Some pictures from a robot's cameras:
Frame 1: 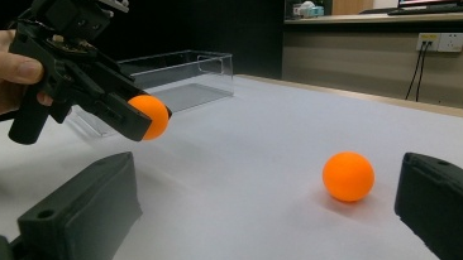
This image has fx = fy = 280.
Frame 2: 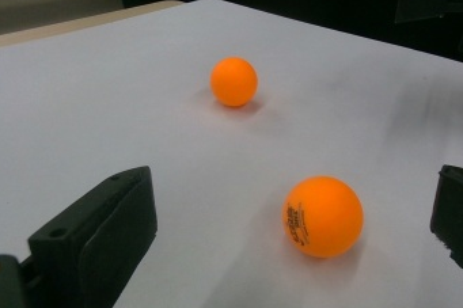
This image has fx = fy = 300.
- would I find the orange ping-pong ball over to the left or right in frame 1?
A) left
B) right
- B
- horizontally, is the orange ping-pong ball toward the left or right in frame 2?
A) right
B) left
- A
